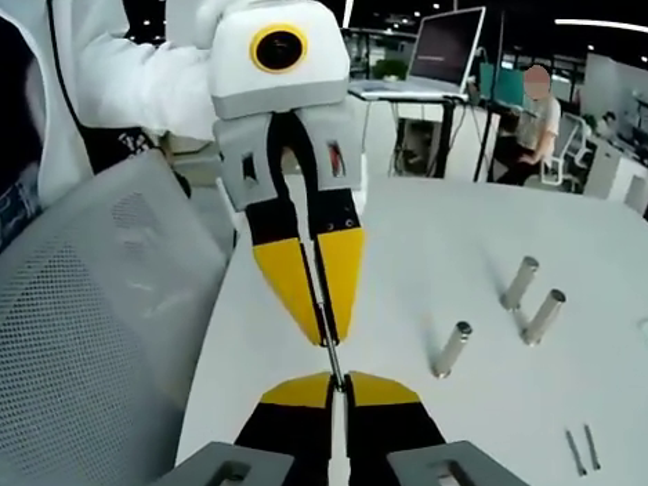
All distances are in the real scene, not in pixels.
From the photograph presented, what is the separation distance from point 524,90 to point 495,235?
1.589 m

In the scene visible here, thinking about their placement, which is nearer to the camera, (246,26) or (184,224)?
(246,26)

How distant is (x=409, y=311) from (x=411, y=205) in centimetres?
24.0

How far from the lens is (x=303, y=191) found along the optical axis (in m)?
0.514

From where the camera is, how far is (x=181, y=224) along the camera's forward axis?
0.990ft

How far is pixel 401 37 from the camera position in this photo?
396.7cm

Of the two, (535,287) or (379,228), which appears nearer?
(535,287)

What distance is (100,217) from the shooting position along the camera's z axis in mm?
214

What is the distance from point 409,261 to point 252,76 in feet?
0.951

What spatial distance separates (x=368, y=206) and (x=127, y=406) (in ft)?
1.394

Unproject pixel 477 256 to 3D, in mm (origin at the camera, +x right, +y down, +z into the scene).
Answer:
(209, 18, 364)

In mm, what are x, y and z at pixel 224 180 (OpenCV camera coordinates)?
(-49, -31, 138)

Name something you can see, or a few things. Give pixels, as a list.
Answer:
- thin cotter pin (333, 356)
- mesh office chair (73, 322)

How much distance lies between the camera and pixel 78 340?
169mm

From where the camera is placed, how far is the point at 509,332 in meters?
0.257

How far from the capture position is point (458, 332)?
0.628 ft

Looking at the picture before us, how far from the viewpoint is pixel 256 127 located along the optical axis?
14.9 cm

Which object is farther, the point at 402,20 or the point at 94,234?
the point at 402,20
